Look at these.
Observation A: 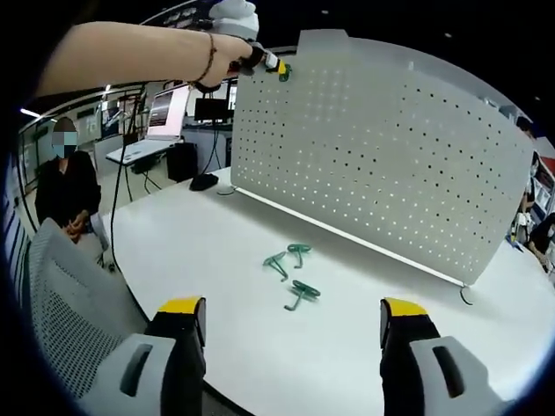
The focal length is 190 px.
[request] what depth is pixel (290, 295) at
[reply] 249 mm or so.
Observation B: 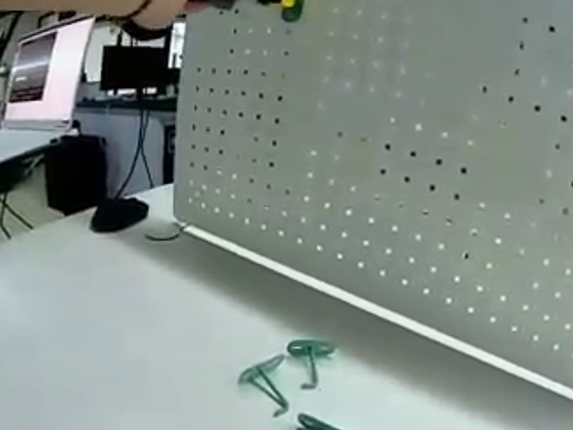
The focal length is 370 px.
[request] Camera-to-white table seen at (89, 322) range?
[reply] 318 mm.
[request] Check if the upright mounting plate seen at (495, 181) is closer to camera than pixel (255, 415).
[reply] no
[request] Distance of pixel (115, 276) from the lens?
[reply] That's 403 mm.
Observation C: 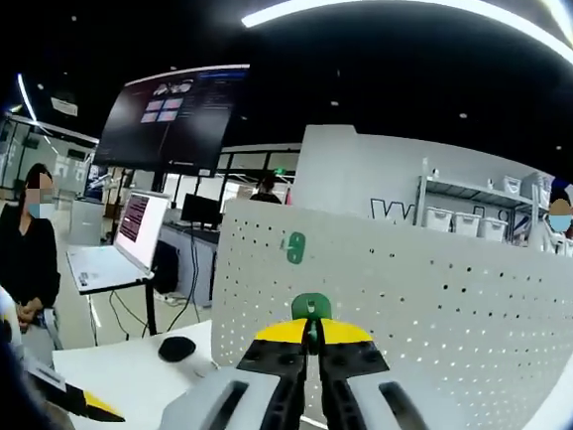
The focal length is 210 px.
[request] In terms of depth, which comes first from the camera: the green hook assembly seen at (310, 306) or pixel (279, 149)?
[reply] the green hook assembly seen at (310, 306)
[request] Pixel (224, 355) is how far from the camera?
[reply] About 350 mm from the camera.
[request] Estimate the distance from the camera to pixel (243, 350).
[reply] Its depth is about 323 mm.
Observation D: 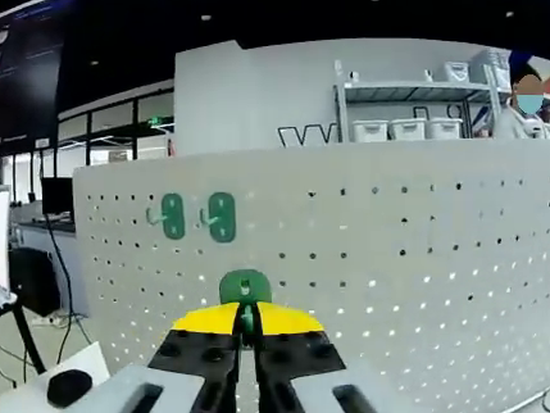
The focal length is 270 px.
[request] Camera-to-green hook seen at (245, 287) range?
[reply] The green hook seen at (245, 287) sits about 127 mm away.
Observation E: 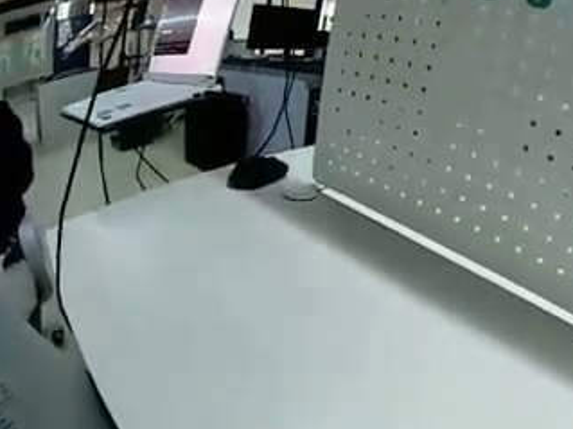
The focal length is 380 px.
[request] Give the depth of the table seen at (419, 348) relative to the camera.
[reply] Depth: 283 mm.
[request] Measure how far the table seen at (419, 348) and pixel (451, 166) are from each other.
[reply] Somewhere around 202 mm.
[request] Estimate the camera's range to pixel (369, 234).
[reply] Estimated at 455 mm.
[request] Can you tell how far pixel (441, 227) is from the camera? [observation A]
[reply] That's 250 mm.
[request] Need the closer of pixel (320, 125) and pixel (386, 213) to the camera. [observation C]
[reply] Pixel (386, 213) is closer.
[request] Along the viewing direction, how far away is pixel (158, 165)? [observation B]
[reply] 2285 mm from the camera.
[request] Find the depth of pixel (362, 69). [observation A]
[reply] 242 mm, roughly.
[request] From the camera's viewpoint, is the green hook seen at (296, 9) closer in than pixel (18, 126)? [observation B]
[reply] yes
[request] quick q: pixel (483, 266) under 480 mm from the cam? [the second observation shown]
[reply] yes
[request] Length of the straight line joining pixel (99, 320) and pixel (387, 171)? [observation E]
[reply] Best guess: 361 mm.
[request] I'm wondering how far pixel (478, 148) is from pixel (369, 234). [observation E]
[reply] It's about 171 mm.
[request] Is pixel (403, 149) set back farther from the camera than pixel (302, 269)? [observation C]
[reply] yes
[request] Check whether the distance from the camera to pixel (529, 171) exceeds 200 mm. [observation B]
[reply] yes
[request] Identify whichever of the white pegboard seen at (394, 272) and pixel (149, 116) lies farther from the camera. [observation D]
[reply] My answer is pixel (149, 116).
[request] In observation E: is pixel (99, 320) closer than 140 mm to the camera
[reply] no
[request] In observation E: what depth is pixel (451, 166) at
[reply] 376 mm, roughly.
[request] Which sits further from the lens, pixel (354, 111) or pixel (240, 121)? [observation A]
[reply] Pixel (240, 121) is farther.
